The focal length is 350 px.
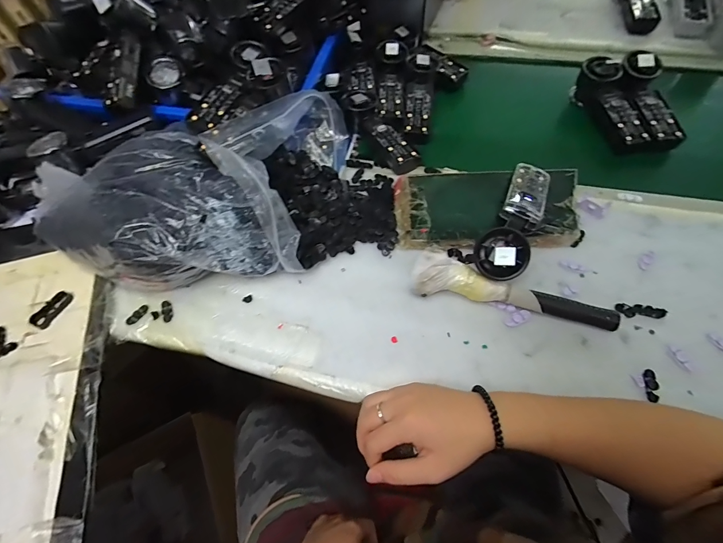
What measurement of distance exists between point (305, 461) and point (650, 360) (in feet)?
1.598

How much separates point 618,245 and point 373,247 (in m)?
0.307

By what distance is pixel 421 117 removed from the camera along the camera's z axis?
563 mm

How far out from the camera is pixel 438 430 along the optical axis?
0.283 m

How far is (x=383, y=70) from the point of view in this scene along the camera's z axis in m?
0.614

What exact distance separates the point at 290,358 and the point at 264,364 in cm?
3.0

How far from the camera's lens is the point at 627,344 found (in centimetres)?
37.6

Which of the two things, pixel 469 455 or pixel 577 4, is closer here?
pixel 469 455

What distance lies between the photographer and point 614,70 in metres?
0.544

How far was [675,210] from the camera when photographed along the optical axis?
1.500 feet

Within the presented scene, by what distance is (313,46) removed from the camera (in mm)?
577

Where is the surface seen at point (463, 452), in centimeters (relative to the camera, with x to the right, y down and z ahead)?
(8.1, 14.4, 27.8)

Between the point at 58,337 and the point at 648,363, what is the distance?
0.671m

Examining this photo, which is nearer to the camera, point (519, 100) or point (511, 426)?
point (511, 426)

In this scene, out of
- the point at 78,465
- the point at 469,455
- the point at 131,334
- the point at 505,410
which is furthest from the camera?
the point at 131,334

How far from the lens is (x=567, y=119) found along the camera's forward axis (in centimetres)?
61.7

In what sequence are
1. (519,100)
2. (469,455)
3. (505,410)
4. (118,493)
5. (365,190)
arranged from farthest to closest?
1. (118,493)
2. (519,100)
3. (365,190)
4. (505,410)
5. (469,455)

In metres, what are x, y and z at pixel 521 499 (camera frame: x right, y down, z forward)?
(0.216, 0.307, 0.471)

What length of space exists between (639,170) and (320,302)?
547mm

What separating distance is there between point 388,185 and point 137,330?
0.383 m

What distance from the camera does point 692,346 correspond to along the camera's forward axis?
0.367 metres

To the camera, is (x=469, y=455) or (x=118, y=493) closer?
(x=469, y=455)

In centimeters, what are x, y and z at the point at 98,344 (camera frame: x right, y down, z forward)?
(-31.6, 8.7, 41.8)
